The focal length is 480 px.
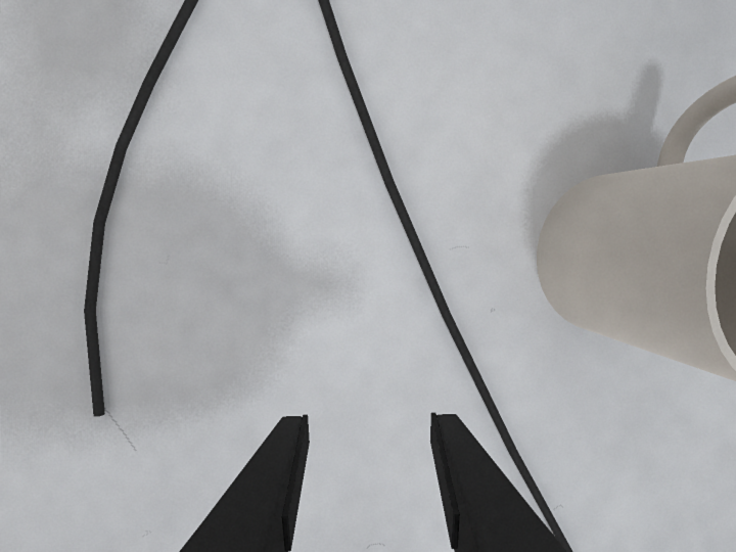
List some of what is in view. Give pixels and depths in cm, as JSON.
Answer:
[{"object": "mug", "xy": [652, 250], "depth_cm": 15.8}]

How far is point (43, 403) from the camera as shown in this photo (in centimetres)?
19.5

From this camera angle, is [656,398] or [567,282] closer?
[567,282]

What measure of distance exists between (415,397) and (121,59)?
0.190 metres

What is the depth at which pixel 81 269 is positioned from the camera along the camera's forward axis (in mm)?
192

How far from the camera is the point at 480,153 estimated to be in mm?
218

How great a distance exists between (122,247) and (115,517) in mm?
117

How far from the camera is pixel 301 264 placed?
0.684 feet

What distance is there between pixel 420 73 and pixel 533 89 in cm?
5.4

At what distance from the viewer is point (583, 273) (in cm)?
19.5

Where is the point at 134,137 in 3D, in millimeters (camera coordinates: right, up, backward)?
(-94, 56, -191)

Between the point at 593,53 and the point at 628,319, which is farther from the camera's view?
the point at 593,53

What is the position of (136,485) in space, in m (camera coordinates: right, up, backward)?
(-0.100, -0.090, -0.206)

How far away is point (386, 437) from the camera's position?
0.225m

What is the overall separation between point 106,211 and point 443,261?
14.3cm

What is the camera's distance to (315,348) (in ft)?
0.701

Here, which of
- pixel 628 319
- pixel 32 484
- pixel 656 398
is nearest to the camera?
pixel 628 319

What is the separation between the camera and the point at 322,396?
0.711 ft
